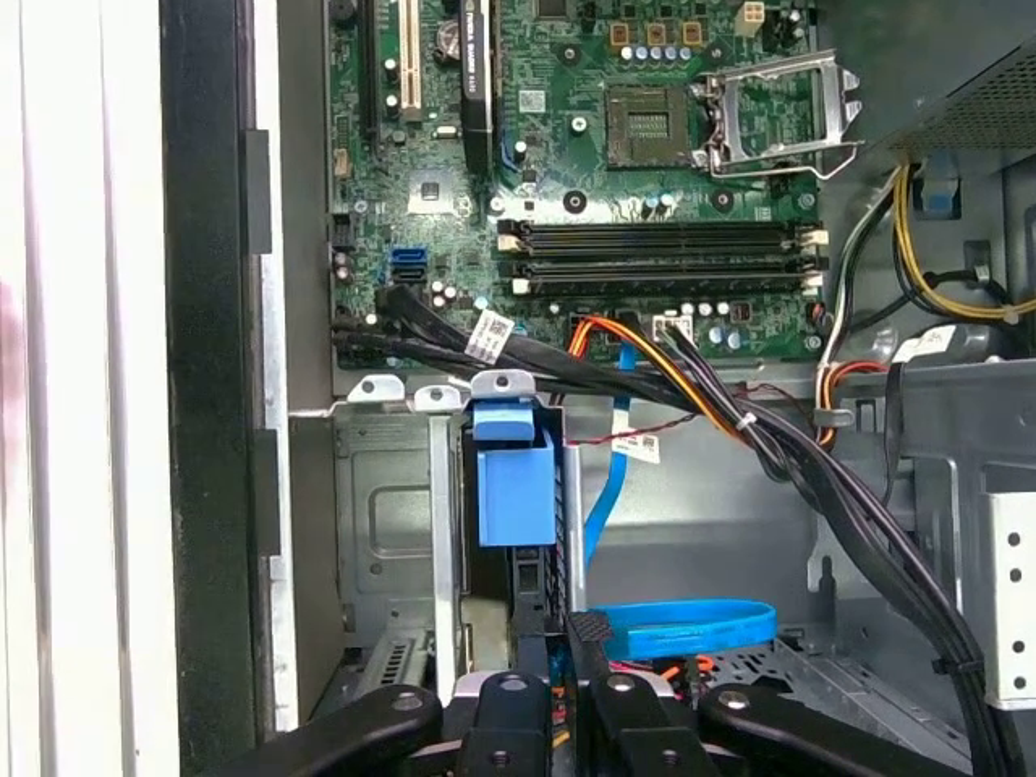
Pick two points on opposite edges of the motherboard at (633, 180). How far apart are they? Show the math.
True size: about 24.2 cm
Edge pixels: (331, 180), (816, 180)
Apparent size = 816 - 331 = 485 px
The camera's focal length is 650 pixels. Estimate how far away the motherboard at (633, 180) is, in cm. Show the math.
Distance = focal length * true size / apparent size = 650 * 24.2 / 485 = 32.4 cm
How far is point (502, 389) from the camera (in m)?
0.173
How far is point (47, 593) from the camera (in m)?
0.321
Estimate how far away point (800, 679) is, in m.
0.291
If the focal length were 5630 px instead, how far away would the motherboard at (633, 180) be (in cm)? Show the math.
Distance = focal length * true size / apparent size = 5630 * 24.2 / 485 = 280.9 cm
